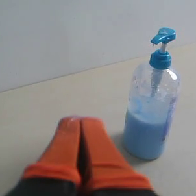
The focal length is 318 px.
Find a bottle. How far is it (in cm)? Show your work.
Position in the image: (152, 105)
Edge pixels: (129, 89), (177, 97)
Size in the image = sqrt((177 - 129)**2 + (97 - 89)**2) = 49 px
Physical size ~ 8.2 cm
Distance from the camera = focal length * physical size / size in the image = 318 * 8.2 / 49 = 53.2 cm
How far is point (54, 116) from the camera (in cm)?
70.6
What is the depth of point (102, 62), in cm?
88.3
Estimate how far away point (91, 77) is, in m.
0.84
